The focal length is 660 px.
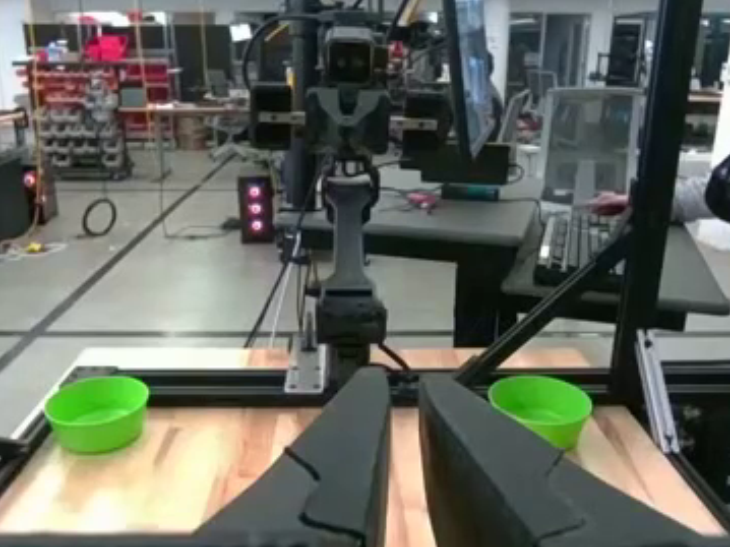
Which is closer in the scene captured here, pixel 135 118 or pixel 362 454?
pixel 362 454

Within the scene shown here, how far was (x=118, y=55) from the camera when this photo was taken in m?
3.809

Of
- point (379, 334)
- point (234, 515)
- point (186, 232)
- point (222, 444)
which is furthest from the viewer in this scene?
point (186, 232)

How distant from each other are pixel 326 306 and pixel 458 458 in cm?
71.7

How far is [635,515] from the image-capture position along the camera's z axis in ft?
0.203

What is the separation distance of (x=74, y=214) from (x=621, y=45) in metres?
3.338

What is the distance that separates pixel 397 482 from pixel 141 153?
4.035 m

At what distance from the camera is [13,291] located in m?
2.888

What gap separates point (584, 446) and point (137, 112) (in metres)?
3.832

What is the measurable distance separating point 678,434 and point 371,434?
0.798 metres

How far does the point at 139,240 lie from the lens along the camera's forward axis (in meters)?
3.448

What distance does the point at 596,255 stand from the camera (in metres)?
0.789

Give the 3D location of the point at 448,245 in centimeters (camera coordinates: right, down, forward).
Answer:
(12.8, -4.4, 103.1)

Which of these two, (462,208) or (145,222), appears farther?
(145,222)

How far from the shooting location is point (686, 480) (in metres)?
0.653

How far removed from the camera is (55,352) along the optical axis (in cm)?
238.5

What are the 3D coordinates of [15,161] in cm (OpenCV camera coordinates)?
(-178.6, -57.0, 328.6)

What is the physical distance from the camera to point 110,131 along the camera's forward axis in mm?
3835

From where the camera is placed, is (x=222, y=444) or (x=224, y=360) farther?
(x=224, y=360)

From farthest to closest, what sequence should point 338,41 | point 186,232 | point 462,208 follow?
point 186,232 > point 462,208 > point 338,41

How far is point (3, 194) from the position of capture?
10.560 feet

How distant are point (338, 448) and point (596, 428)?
0.726 meters

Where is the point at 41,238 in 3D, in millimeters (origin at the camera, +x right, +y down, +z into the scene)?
(-1752, -187, 3493)
